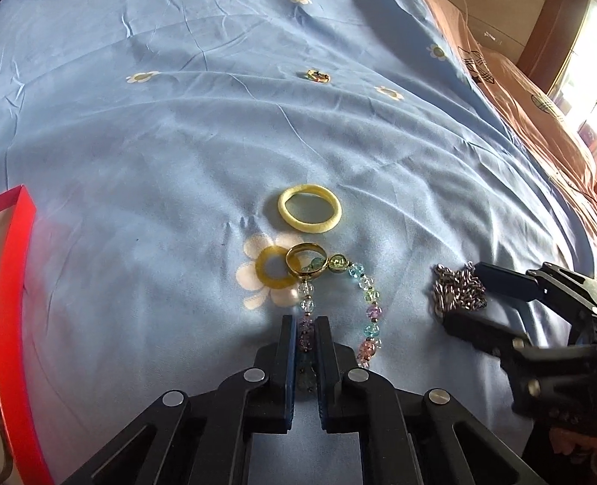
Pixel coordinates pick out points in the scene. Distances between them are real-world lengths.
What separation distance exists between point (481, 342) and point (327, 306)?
0.087 m

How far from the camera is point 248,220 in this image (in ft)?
0.507

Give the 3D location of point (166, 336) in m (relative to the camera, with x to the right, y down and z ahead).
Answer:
(-0.061, 0.043, 0.105)

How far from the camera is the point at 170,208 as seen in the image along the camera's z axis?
0.149m

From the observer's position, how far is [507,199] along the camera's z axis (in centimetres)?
21.9

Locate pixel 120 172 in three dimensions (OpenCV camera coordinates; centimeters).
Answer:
(-13.4, -5.5, 16.1)

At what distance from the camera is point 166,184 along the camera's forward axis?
0.525 ft

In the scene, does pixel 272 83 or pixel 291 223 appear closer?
pixel 291 223

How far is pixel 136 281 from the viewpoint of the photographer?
0.119 meters

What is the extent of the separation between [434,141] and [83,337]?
0.339 meters

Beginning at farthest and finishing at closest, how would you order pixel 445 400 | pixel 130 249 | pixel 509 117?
pixel 509 117, pixel 130 249, pixel 445 400

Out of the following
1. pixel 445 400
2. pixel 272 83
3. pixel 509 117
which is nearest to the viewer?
pixel 445 400

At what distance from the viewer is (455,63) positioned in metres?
0.422

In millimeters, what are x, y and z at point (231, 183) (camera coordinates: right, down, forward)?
(-44, -39, 168)

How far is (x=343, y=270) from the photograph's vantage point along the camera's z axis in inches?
5.53

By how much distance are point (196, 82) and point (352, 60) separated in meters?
0.310

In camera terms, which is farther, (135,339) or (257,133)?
(257,133)

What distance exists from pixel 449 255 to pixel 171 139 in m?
0.224

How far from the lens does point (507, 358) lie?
9.0cm

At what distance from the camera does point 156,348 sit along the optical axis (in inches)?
3.97

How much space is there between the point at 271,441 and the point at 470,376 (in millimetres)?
105

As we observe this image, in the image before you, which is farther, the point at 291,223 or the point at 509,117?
the point at 509,117

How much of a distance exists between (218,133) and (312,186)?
0.303 feet
